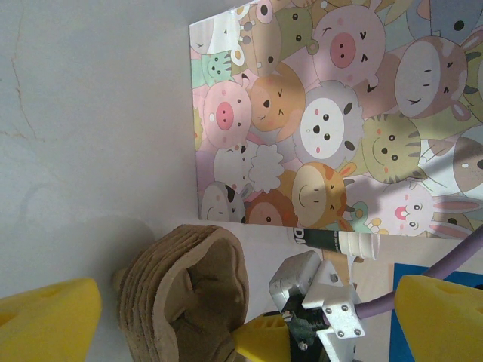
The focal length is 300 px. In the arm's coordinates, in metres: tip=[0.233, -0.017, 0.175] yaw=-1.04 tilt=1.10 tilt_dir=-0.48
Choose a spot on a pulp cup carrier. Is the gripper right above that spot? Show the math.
Pulp cup carrier: at (185, 294)
Spot straight below the gripper: (17, 247)
Offset right in the image ≈ 0.115 m
Offset up in the image ≈ -0.056 m
Image right, in the arm's axes = (cos(yaw), sin(yaw)) = (cos(-1.04), sin(-1.04)) = (0.506, -0.862)
Image up, in the arm's axes = (-sin(yaw), cos(yaw)) = (0.862, 0.506)
Move = offset right · image right + offset up · image up = 0.115 · (0.506, -0.862) + (-0.056) · (0.862, 0.506) = (0.010, -0.127) m
New position = tip + move = (0.233, -0.017) + (0.010, -0.127) = (0.243, -0.144) m
Length of the move = √(0.010² + (-0.127)²) = 0.127 m
Lined up (within 0.02 m)? 0.127 ≥ 0.02, so no
